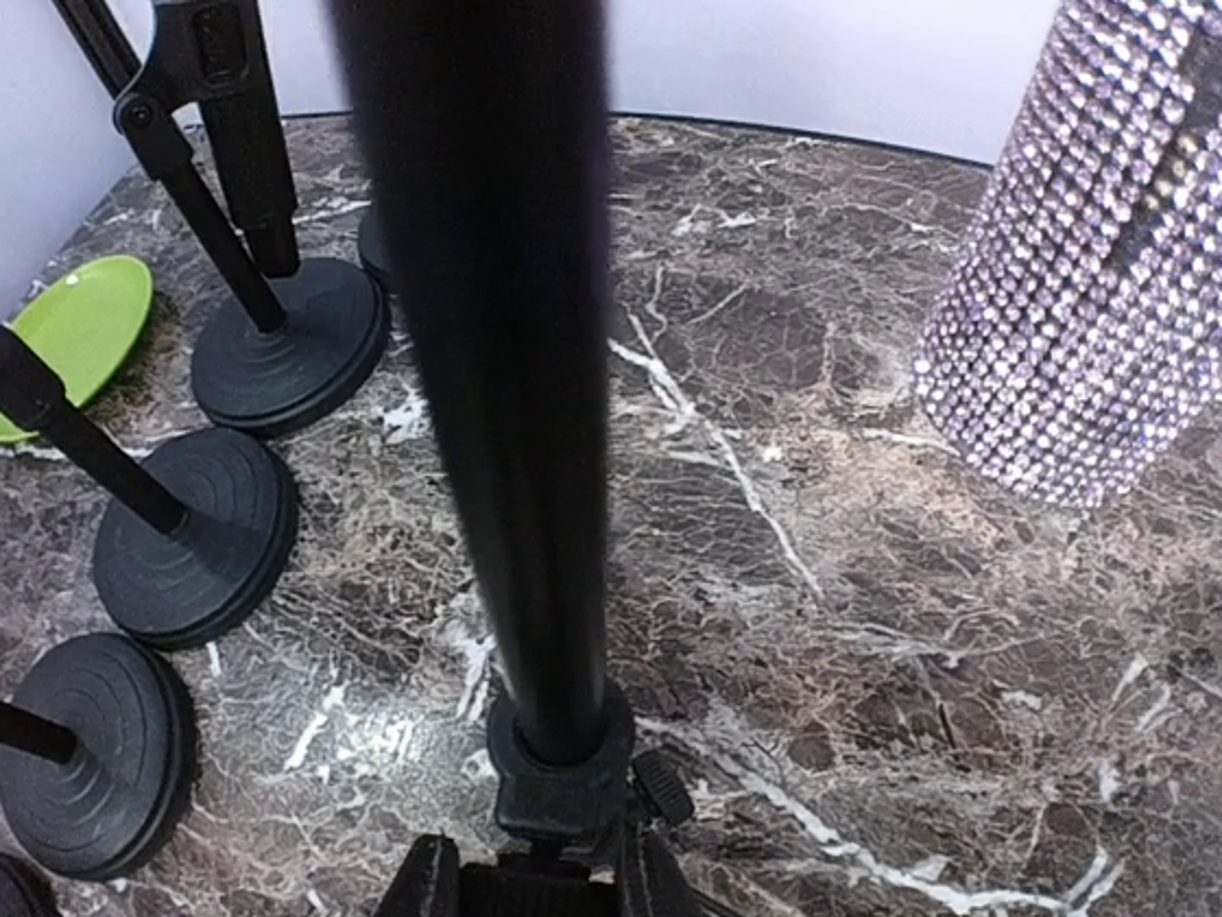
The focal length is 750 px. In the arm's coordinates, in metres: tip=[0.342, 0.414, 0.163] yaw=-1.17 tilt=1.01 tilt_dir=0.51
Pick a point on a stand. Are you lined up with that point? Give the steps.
Stand: pixel (197, 529)
Where the gripper would land if lowered straight down: (536, 865)
Offset right in the picture ≈ -0.172 m
Offset up in the picture ≈ 0.139 m
Picture right, in the arm's axes = (cos(yaw), sin(yaw)) = (cos(-1.17), sin(-1.17)) = (0.390, -0.921)
Picture up, in the arm's axes = (-sin(yaw), cos(yaw)) = (0.921, 0.390)
Move = offset right * picture right + offset up * picture up = -0.172 * (0.390, -0.921) + 0.139 * (0.921, 0.390) = (0.061, 0.213) m
Target = tip + move = (0.342, 0.414) + (0.061, 0.213) = (0.403, 0.627) m
Length of the move = sqrt(0.061^2 + 0.213^2) = 0.222 m
Lined up (within 0.02 m)? 0.222 >= 0.02, so no
